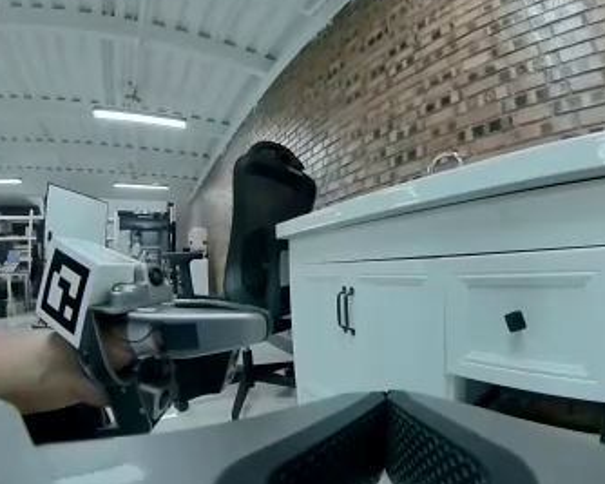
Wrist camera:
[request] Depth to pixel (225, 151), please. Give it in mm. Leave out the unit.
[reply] 4388
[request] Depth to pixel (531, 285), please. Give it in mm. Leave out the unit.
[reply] 295
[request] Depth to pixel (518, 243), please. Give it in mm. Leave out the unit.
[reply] 316
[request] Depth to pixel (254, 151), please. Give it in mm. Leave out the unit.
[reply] 1159
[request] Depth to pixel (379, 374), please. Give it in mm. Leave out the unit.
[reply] 592
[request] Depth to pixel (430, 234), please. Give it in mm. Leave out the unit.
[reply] 473
